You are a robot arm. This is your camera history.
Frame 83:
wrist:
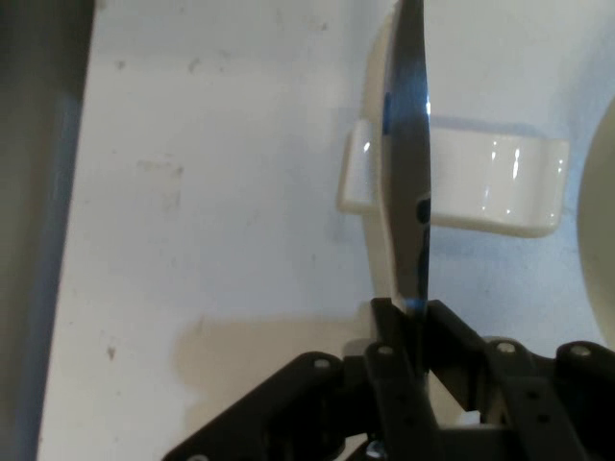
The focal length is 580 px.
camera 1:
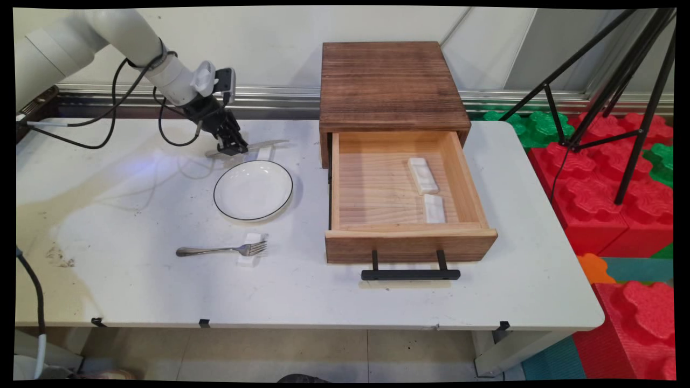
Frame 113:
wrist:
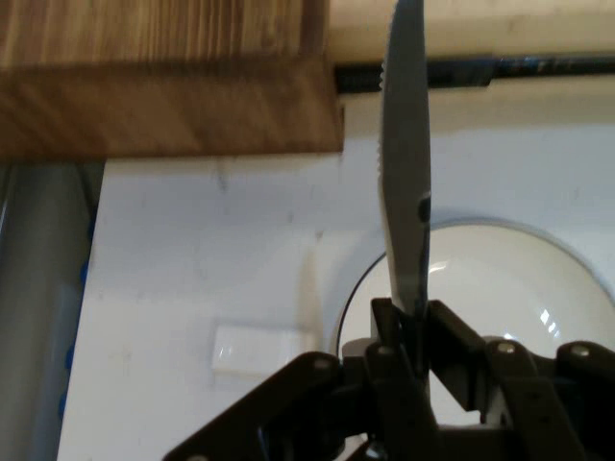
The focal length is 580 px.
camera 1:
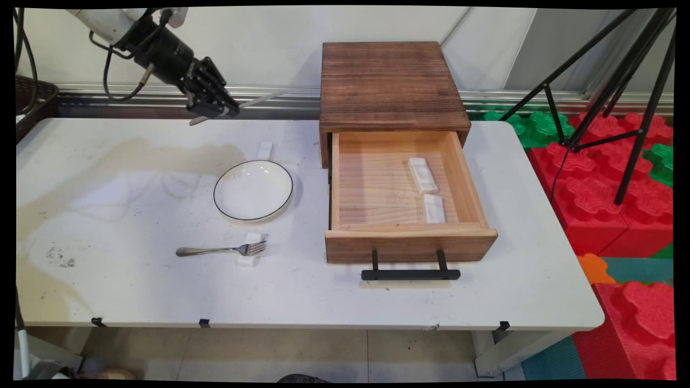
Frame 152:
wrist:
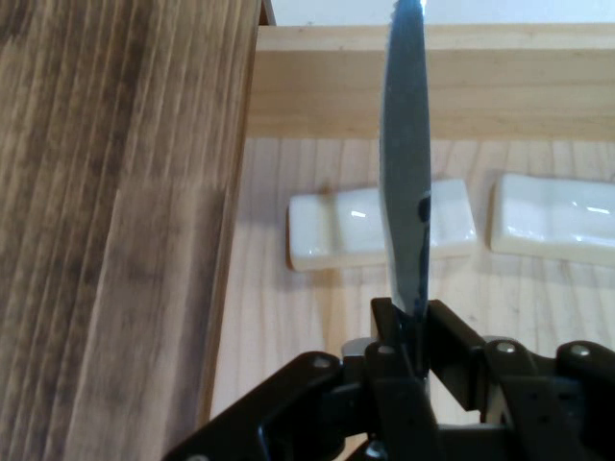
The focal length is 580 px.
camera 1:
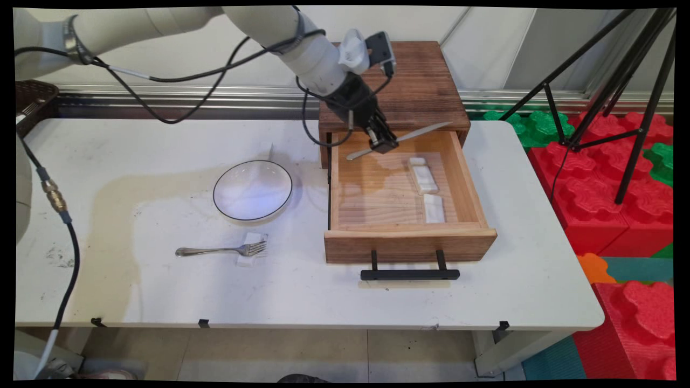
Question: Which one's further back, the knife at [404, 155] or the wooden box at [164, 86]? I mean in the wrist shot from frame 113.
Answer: The wooden box.

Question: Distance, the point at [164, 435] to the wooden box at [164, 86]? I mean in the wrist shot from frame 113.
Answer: 24.2cm.

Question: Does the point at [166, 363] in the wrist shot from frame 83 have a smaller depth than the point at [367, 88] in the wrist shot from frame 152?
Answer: Yes.

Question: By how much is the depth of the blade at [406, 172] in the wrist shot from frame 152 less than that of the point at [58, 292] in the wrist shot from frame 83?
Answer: 8.6cm.

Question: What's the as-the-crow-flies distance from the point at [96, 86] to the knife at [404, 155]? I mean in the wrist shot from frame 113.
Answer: 28.6cm.

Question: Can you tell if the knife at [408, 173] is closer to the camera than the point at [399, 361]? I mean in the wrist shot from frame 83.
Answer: No.

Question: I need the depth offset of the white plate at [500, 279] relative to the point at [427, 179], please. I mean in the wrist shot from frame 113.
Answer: 24.8cm.

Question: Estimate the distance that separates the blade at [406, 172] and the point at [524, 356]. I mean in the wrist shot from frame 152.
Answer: 5.4cm.

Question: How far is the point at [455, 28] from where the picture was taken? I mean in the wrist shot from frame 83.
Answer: 21.9cm.

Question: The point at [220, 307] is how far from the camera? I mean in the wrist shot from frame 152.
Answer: 23.9cm.

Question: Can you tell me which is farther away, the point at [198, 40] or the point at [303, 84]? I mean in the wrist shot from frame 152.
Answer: The point at [303, 84].

